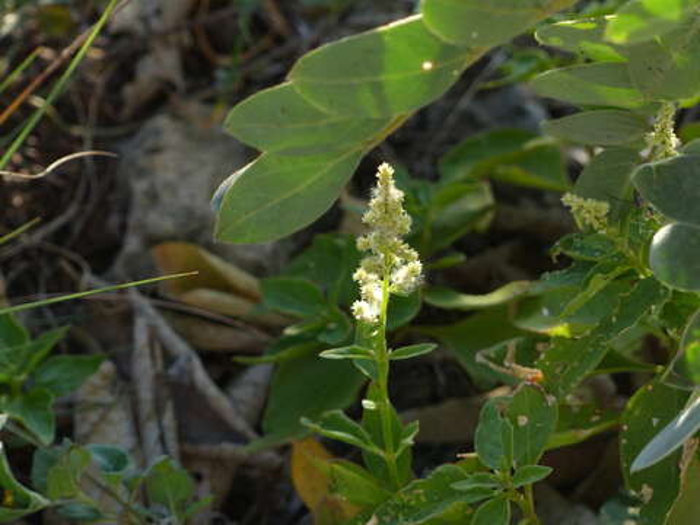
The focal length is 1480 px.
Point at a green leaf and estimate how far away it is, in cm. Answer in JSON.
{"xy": [381, 70], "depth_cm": 38.8}
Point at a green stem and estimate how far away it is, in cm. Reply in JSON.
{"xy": [384, 391], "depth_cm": 42.1}
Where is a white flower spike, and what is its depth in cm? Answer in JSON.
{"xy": [385, 250], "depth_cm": 40.5}
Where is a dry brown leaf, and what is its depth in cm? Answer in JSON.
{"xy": [204, 269], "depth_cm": 61.3}
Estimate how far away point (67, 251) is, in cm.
65.5
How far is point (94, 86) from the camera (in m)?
0.742
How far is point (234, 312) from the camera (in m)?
0.601
